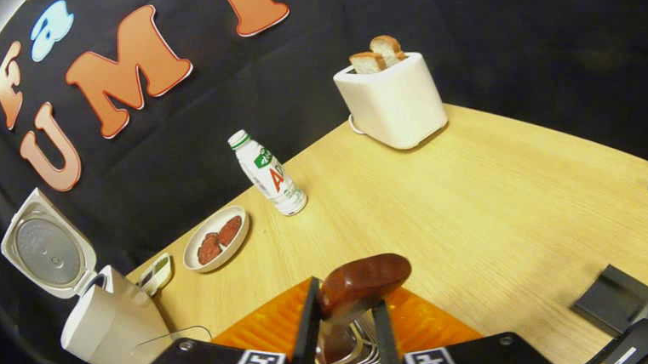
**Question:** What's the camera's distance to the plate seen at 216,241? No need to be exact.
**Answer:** Roughly 23 in.

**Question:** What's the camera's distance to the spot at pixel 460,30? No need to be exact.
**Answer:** Roughly 26 in.

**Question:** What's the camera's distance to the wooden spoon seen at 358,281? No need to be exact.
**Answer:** Roughly 4 in.

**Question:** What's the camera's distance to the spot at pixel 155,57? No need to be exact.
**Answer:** Roughly 23 in.

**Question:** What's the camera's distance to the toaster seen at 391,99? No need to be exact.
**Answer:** Roughly 15 in.

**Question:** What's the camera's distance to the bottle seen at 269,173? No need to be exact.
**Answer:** Roughly 18 in.

